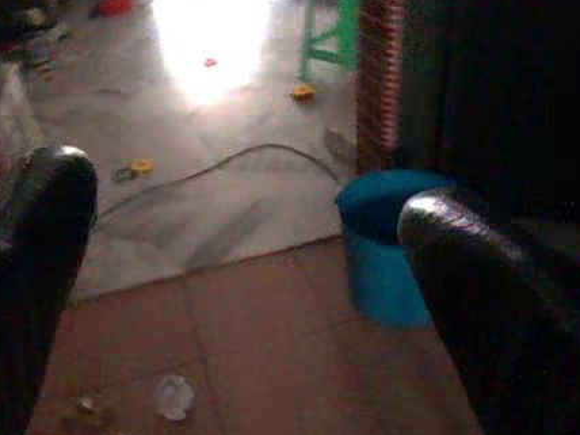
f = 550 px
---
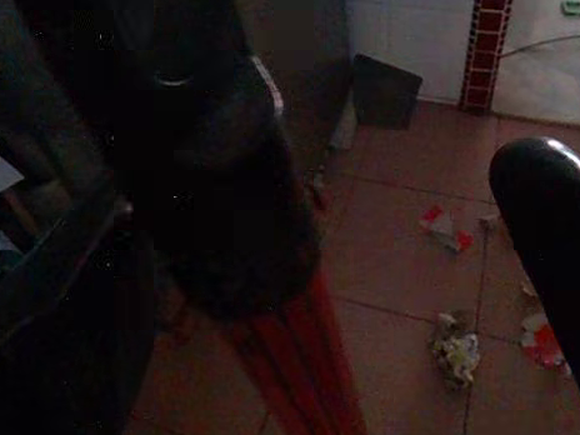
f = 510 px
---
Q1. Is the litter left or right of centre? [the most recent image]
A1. right

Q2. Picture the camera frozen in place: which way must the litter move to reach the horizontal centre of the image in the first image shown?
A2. right

